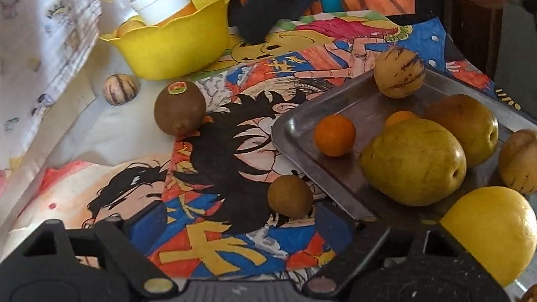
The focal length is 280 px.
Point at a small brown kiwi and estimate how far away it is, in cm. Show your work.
Pixel: (180, 107)
Endpoints: (155, 121), (203, 97)
Size in the image = √((203 − 155)² + (121 − 97)²) = 54 px
True size ≈ 5.4 cm
Depth = focal length × true size ÷ size in the image = 280 × 5.4 ÷ 54 = 28.0 cm
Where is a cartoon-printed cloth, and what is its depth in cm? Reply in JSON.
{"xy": [19, 7], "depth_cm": 20.9}
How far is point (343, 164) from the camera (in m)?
0.20
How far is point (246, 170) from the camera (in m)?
0.22
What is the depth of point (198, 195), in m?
0.21
